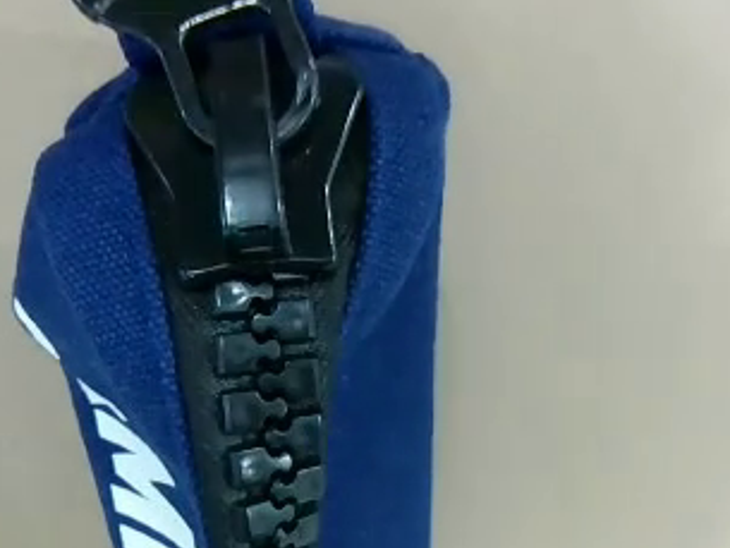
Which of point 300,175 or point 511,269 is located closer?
point 300,175

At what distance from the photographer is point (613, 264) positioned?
0.27 m

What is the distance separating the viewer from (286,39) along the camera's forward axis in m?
0.11

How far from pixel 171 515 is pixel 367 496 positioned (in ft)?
0.11

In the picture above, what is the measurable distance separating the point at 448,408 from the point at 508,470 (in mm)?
34

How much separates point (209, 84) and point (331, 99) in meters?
0.02

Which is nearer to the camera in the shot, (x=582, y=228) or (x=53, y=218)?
(x=53, y=218)

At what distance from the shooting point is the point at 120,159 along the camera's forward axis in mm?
115

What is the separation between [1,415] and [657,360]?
215 millimetres

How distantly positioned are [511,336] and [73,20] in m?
0.16

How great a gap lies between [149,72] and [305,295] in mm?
37

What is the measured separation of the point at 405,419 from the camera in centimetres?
14.7

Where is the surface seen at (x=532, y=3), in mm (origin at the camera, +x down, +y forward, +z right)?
(-79, 243, 50)

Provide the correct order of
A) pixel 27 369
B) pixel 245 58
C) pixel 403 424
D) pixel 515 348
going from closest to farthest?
pixel 245 58
pixel 403 424
pixel 27 369
pixel 515 348

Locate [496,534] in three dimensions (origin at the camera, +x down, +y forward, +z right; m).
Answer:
(0.090, 0.293, 0.048)

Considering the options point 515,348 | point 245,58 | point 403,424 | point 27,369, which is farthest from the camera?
point 515,348

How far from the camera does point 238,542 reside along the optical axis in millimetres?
109

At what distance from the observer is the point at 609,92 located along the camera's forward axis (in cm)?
25.4

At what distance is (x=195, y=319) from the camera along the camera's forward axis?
0.10 m

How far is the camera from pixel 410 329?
14.2 cm

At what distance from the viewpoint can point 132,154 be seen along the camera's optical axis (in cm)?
11.2

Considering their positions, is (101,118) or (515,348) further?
(515,348)

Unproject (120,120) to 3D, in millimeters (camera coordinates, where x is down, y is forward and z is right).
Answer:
(-21, 114, -33)
